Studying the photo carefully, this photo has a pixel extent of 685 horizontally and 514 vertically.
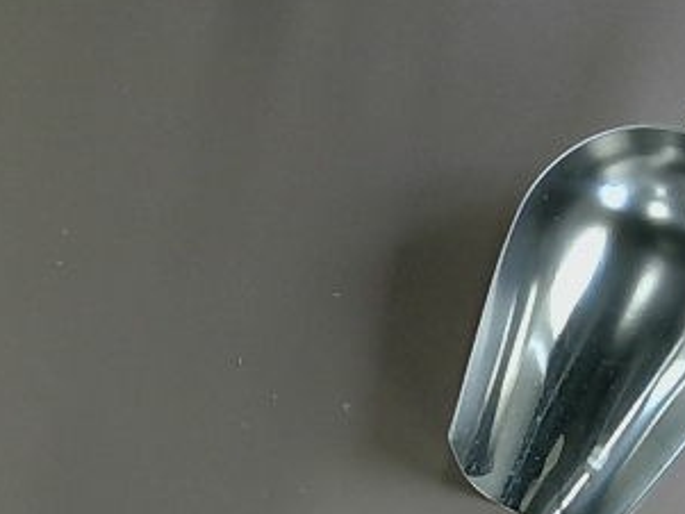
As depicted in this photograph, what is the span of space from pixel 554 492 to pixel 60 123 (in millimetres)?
232

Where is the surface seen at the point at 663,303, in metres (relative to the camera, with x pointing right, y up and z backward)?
(0.114, -0.016, -0.367)

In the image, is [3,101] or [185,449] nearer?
[185,449]

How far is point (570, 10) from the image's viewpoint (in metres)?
0.414

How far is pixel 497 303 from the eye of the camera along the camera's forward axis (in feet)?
1.196

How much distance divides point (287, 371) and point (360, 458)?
0.139 ft

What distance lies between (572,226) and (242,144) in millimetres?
130

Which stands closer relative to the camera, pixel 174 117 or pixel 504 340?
pixel 504 340

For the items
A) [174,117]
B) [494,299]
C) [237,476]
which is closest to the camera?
[494,299]

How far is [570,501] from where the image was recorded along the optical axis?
0.362 meters

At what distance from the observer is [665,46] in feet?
1.341

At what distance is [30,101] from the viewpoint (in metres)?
0.420

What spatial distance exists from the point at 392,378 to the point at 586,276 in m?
0.081

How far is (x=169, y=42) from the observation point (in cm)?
42.1

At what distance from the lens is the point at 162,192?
1.346ft

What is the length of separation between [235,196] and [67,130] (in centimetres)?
6.9

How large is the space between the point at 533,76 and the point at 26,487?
247 millimetres

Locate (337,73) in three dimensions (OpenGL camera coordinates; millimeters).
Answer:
(-1, 70, -415)

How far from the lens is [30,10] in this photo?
42.6 centimetres

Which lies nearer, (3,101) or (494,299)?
(494,299)

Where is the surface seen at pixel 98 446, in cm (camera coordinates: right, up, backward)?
(-9.0, -7.1, -39.5)

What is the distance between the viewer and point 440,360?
1.289 ft

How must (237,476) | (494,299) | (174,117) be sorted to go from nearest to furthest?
(494,299) < (237,476) < (174,117)
